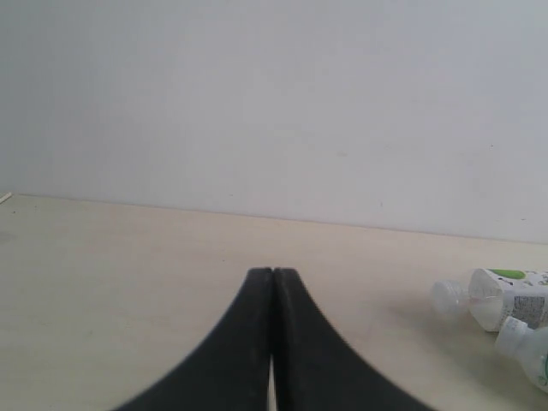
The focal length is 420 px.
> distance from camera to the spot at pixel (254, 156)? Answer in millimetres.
678 mm
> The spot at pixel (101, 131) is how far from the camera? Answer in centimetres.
65.3 cm
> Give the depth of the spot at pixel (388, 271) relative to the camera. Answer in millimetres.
600 mm
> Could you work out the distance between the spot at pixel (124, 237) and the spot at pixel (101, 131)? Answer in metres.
0.173 m
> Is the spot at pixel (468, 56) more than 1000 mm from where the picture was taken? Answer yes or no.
No
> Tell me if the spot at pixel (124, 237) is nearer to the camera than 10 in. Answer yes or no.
No
